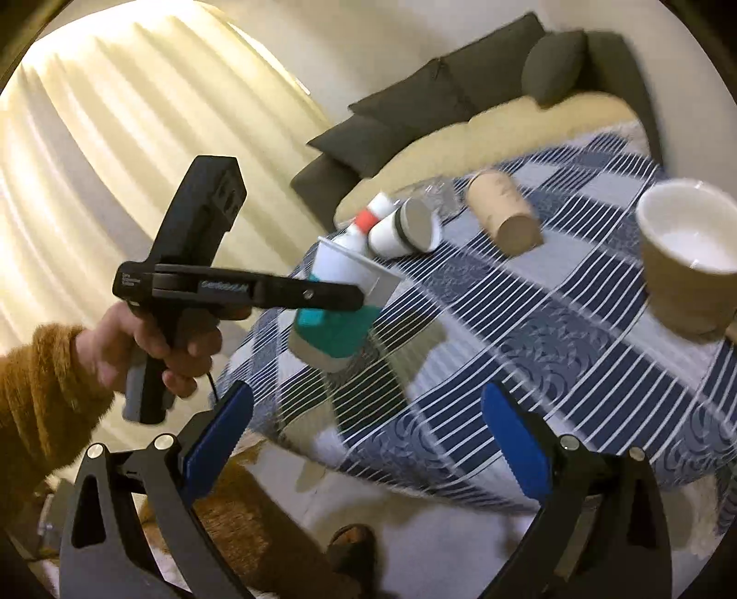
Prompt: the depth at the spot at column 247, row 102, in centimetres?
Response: That's 112 centimetres.

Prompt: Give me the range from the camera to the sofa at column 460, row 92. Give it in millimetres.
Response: That's 946 millimetres.

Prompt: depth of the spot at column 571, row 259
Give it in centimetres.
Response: Around 21 centimetres.

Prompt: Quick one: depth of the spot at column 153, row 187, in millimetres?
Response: I'd say 802 millimetres.

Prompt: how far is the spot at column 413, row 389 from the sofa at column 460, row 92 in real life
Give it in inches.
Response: About 51 inches apart.

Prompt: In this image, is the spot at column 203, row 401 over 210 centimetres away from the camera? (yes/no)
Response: no

